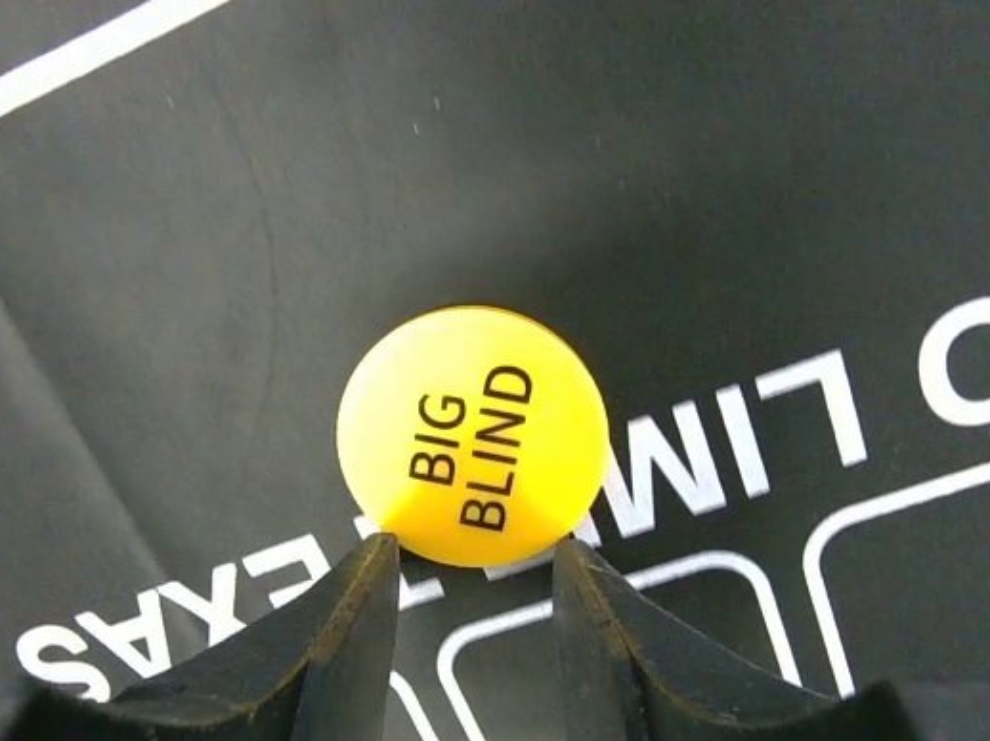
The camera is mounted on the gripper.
How wide do my fingers need to spread to hold the yellow button? Round it.
roughly 5 centimeters
Give me the range from the camera to the yellow button. Round it.
About 13 centimeters.
